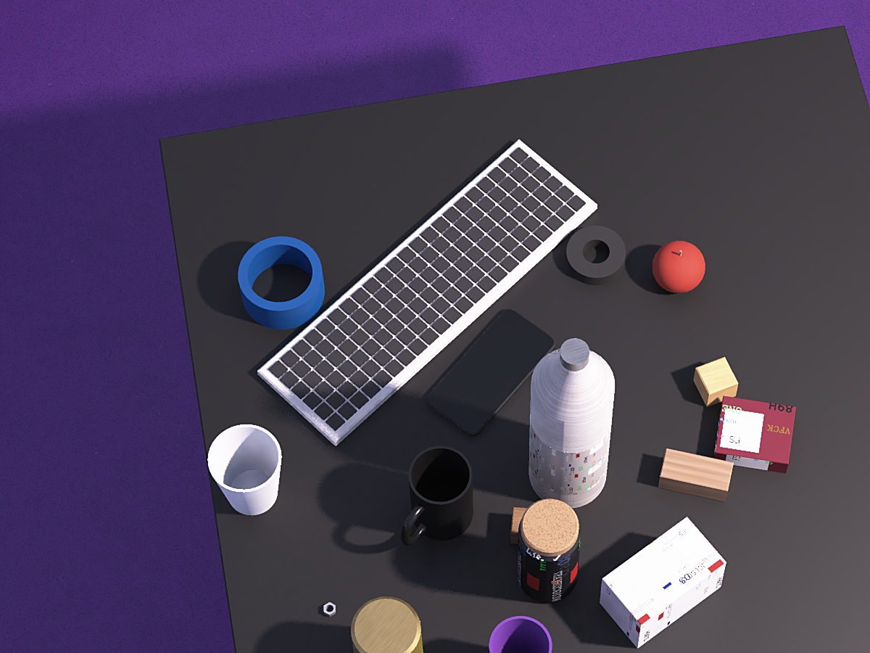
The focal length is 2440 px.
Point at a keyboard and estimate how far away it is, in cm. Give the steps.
Pixel: (426, 292)
Edge pixels: (296, 408), (556, 171)
Size in pixels = √((556 - 296)² + (408 - 171)²) = 352 px
Actual size ≈ 43.3 cm
Distance from the camera = focal length × actual size / size in pixels = 2440 × 43.3 / 352 = 300.1 cm
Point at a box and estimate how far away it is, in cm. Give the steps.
Pixel: (755, 434)
Edge pixels: (717, 428), (791, 440)
Size in pixels = √((791 - 717)² + (440 - 428)²) = 75 px
Actual size ≈ 8.4 cm
Distance from the camera = focal length × actual size / size in pixels = 2440 × 8.4 / 75 = 273.3 cm
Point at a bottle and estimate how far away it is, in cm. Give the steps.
Pixel: (570, 424)
Edge pixels: (530, 422), (611, 424)
Size in pixels = √((611 - 530)² + (424 - 422)²) = 81 px
Actual size ≈ 8.5 cm
Distance from the camera = focal length × actual size / size in pixels = 2440 × 8.5 / 81 = 256.0 cm
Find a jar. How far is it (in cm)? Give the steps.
Pixel: (548, 551)
Edge pixels: (517, 549), (578, 552)
Size in pixels = √((578 - 517)² + (552 - 549)²) = 61 px
Actual size ≈ 6.5 cm
Distance from the camera = focal length × actual size / size in pixels = 2440 × 6.5 / 61 = 260.0 cm
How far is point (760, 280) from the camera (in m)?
2.874
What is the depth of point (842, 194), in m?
2.923
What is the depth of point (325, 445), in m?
2.792
